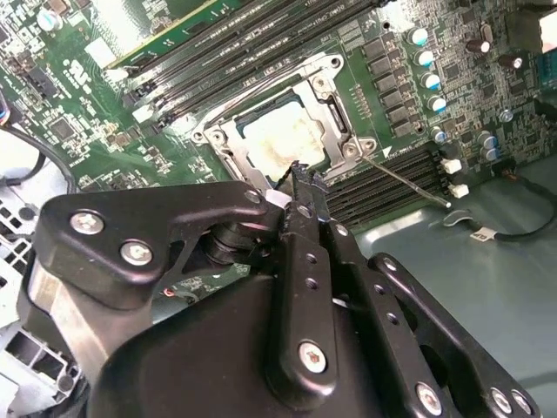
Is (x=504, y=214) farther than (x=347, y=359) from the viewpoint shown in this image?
Yes

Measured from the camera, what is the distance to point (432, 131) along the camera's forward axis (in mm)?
215

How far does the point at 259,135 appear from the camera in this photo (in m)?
0.210

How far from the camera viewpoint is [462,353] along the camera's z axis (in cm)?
8.9

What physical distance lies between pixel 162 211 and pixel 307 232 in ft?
0.153

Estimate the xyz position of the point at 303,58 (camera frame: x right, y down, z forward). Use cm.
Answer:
(1.5, -8.4, 19.4)

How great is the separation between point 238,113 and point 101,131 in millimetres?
89

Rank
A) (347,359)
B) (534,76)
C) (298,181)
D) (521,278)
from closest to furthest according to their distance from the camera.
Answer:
(347,359) < (298,181) < (521,278) < (534,76)

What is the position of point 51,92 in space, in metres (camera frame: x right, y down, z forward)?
(-0.135, -0.069, 0.205)

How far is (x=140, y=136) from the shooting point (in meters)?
0.219

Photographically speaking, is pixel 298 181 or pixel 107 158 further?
pixel 107 158

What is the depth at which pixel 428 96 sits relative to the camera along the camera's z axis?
0.673ft

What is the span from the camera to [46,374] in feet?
0.756

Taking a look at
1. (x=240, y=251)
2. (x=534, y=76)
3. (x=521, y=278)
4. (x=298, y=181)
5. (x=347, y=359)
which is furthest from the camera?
(x=534, y=76)

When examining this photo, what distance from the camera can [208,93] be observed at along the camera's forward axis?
0.203 m

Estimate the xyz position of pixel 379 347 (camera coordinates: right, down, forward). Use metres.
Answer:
(0.022, 0.030, 0.074)

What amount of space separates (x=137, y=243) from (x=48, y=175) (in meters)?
0.222

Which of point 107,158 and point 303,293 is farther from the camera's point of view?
point 107,158

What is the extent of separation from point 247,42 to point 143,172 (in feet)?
0.359

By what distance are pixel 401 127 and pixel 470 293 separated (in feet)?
0.333

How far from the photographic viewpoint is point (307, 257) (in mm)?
93

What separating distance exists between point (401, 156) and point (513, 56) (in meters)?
0.079

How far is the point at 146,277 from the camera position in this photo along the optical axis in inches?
2.62
